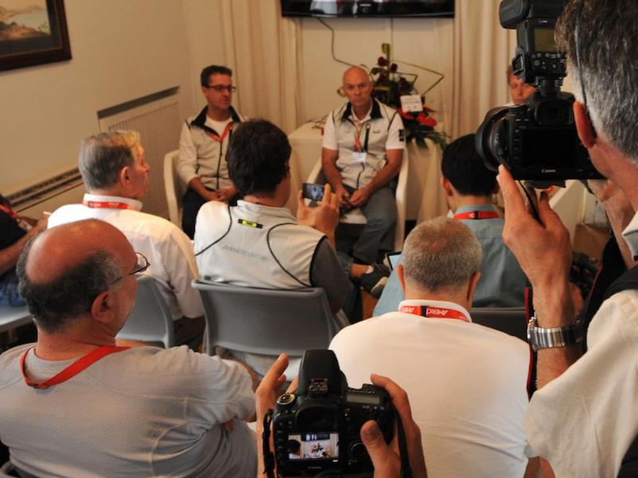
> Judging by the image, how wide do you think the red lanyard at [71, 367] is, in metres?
It measures about 0.020 m.
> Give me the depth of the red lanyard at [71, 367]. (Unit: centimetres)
Approximately 159.1 cm.
